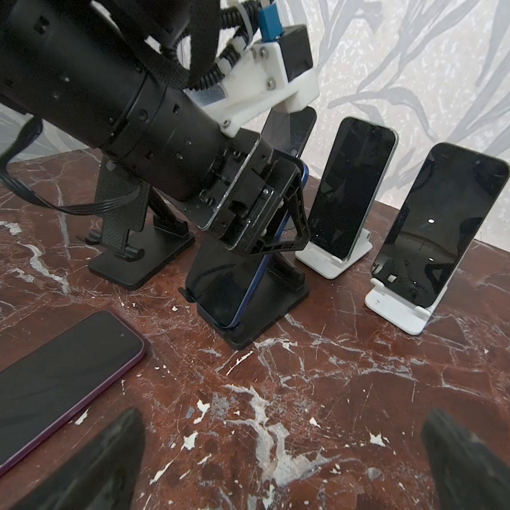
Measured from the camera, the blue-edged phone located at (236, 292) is 24.5 cm away.
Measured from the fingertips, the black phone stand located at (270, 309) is 21.5 cm away.
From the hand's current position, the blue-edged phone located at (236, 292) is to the left.
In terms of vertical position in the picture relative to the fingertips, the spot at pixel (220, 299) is further up.
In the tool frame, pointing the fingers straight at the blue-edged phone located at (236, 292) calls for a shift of 4.0 cm to the left and 4.6 cm down.
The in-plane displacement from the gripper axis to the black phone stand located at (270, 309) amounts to 1.4 cm to the left and 9.7 cm down.
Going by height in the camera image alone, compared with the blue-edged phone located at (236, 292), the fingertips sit lower.
